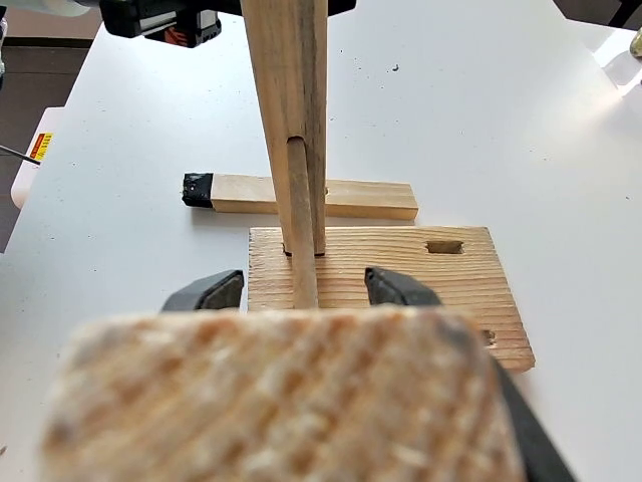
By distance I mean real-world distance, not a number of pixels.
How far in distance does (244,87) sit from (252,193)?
17.9 cm

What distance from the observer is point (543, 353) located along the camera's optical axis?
27.0 centimetres

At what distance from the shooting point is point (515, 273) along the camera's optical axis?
0.992ft

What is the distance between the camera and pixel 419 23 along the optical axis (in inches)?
19.14

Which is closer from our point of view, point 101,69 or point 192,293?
point 192,293

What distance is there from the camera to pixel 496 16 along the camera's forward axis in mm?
516

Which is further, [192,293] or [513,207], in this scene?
[513,207]

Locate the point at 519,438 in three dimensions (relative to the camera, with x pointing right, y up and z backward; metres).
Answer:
(0.034, -0.030, -0.051)

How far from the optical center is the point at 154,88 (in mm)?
372

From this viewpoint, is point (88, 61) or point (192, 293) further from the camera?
point (88, 61)

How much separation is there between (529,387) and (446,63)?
43.6cm

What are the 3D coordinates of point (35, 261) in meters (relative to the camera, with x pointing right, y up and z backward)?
(-0.242, -0.003, -0.266)

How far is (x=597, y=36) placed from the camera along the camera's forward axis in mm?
526

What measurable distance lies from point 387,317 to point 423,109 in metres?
0.414

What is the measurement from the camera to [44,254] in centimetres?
26.9

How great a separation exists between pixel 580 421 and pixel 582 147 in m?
0.338

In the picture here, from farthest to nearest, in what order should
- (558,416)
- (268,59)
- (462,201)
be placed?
(462,201) > (558,416) > (268,59)

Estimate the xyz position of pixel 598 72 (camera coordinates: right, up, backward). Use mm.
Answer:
(453, 293, -473)

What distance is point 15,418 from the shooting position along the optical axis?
0.215 m

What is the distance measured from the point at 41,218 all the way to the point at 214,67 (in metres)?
0.271

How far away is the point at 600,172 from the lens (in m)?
0.375

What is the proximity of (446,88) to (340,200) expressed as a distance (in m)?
0.263

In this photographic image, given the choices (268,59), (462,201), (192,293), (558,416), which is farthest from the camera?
(462,201)
